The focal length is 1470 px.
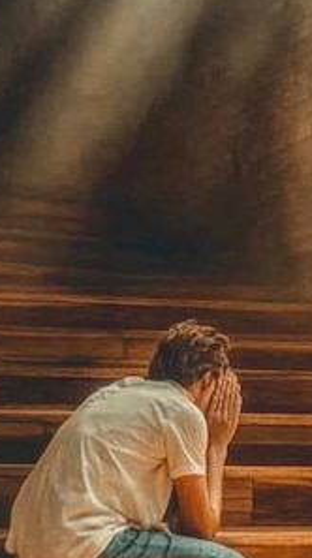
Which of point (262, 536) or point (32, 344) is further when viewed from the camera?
point (32, 344)

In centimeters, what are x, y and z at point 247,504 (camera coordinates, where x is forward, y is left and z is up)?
(407, -25, -62)

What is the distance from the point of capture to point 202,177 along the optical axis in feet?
24.2

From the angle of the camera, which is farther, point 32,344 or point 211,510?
point 32,344

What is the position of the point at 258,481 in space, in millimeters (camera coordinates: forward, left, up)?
(4079, -283, -560)

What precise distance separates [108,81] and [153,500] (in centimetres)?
485

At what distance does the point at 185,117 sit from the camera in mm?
7554

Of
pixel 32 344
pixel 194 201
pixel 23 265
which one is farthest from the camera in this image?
pixel 194 201

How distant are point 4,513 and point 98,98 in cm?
443

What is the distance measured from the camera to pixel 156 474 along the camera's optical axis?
11.5 feet

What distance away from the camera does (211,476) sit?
11.8 feet

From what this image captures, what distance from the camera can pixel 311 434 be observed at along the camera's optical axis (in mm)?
4431

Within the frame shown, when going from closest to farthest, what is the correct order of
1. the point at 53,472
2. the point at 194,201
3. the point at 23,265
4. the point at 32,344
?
the point at 53,472 → the point at 32,344 → the point at 23,265 → the point at 194,201

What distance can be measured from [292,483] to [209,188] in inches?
131

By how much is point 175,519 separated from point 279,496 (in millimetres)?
582

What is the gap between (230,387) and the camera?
11.9 feet

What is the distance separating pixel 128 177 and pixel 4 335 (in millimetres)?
3045

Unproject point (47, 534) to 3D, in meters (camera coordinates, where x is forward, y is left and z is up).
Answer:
(3.38, 0.25, -0.58)

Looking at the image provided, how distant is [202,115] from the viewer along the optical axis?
7.36m

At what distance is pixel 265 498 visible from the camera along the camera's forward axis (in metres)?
4.08

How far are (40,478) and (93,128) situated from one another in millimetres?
4665

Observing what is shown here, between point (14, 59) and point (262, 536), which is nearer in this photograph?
point (262, 536)

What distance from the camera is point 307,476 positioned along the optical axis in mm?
4133
